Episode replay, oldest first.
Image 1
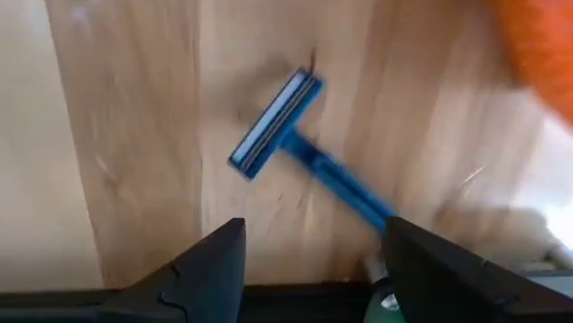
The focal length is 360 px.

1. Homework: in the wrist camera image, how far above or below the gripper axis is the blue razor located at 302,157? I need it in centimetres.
Up by 1.2 cm
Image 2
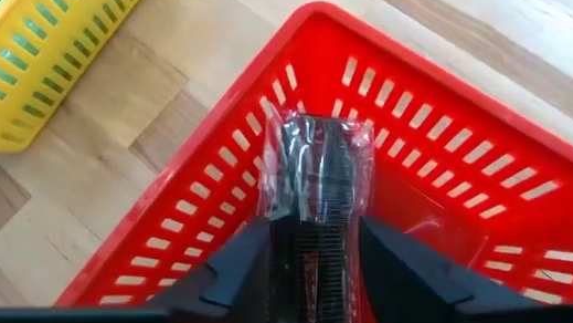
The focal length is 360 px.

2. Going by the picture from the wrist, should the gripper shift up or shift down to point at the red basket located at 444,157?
Up
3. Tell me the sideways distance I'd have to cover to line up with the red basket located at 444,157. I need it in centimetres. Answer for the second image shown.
Right by 4.4 cm
